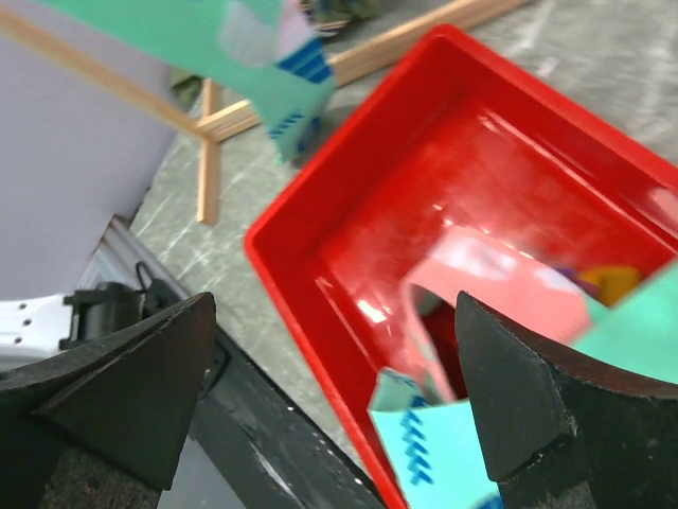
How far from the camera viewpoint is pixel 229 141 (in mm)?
614

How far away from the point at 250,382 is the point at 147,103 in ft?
1.22

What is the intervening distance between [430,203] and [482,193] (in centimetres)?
5.2

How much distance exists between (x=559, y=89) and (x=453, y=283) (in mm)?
228

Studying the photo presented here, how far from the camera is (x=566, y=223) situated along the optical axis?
1.147 ft

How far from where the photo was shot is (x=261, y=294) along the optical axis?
51.4 cm

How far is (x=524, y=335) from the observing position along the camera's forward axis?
0.10m

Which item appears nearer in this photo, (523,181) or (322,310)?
(523,181)

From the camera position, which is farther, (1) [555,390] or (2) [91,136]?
(2) [91,136]

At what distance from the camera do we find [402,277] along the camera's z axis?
418 mm

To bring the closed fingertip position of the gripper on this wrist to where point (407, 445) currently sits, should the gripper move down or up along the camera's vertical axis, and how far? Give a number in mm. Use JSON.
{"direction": "down", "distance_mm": 103}

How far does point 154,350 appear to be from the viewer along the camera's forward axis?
10.3cm

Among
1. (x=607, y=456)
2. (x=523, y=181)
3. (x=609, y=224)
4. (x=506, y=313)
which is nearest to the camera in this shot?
(x=607, y=456)

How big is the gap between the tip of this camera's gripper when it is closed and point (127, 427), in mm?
75

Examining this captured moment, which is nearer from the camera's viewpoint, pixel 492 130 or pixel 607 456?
pixel 607 456

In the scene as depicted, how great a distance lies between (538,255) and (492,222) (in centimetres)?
5.1

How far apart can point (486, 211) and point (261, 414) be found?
327mm

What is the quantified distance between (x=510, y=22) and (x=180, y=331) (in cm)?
45.2

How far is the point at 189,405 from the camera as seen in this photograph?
125mm

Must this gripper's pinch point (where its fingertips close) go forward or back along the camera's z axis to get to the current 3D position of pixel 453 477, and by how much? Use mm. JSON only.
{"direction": "forward", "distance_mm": 100}

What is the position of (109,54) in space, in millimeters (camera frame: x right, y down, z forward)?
(-353, -294, 613)

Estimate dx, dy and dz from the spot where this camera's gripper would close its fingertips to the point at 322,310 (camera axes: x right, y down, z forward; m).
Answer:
(-0.020, 0.041, 0.282)

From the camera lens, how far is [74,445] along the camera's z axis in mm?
74

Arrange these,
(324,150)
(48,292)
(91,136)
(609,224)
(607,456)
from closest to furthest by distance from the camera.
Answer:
1. (607,456)
2. (609,224)
3. (324,150)
4. (91,136)
5. (48,292)

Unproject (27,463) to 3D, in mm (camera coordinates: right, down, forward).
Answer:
(-50, 33, 65)

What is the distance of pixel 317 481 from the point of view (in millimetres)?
414

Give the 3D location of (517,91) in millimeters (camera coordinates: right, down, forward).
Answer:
(135, -127, 328)
